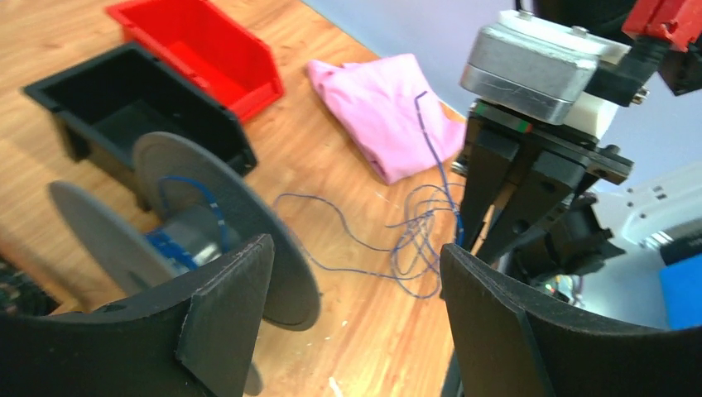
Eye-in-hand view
1. Where along the depth axis is the spot at (334, 181), counting from the camera?
49.7 centimeters
2. Is the separation between the spot at (191, 292) and the camera under 10 centimeters? (Y/N)
Y
3. Tell me the distance from the viewpoint to the spot at (48, 146).
37.0 centimeters
4. I'd like to know the distance between the spot at (304, 119) and the spot at (205, 165).
32.5 centimeters
